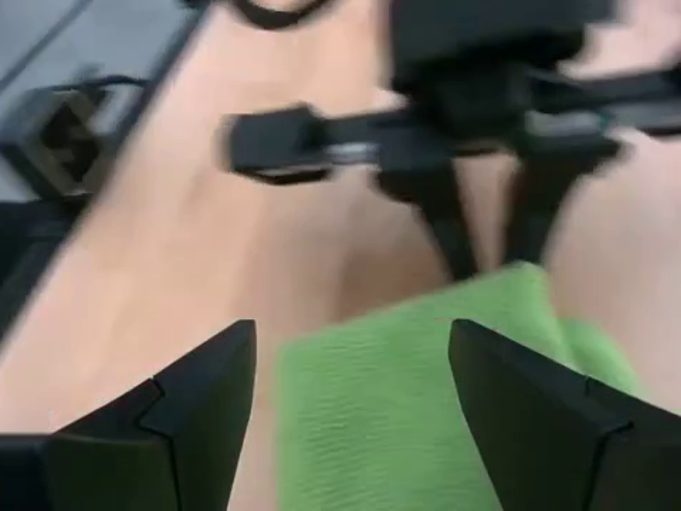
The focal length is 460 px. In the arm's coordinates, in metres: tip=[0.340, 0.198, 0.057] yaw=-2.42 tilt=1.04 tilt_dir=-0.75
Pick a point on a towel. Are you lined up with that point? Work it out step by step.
Towel: pixel (434, 383)
Spot straight below the gripper: (377, 398)
Gap right in the image ≈ 0.018 m
Gap up in the image ≈ 0.002 m
Image right, in the arm's axes = (cos(yaw), sin(yaw)) = (cos(-2.42), sin(-2.42)) = (-0.751, -0.661)
Image up, in the arm's axes = (-sin(yaw), cos(yaw)) = (0.661, -0.751)
Move = gap right * image right + gap up * image up = 0.018 * (-0.751, -0.661) + 0.002 * (0.661, -0.751) = (-0.012, -0.013) m
Target = tip + move = (0.340, 0.198) + (-0.012, -0.013) = (0.328, 0.185) m
Distance to move = sqrt((-0.012)^2 + (-0.013)^2) = 0.018 m
Lined up (within 0.02 m)? 0.018 < 0.02, so yes
